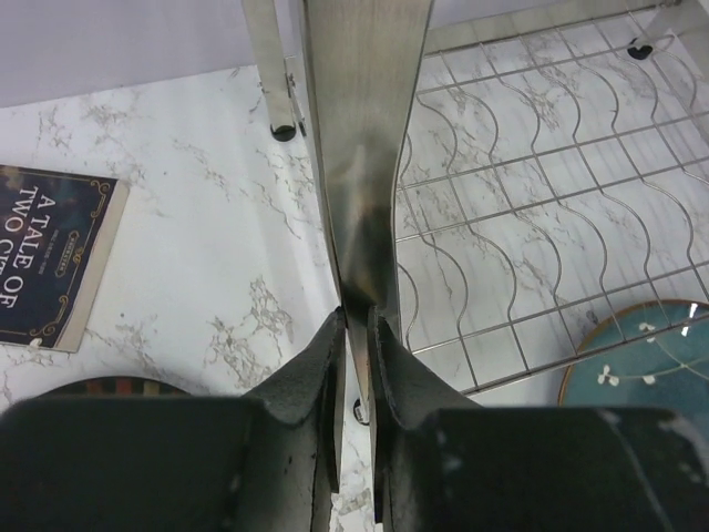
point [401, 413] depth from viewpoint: 7 cm.
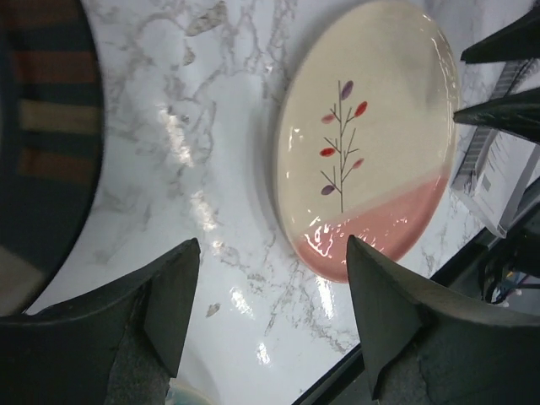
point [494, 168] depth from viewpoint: 37 cm.
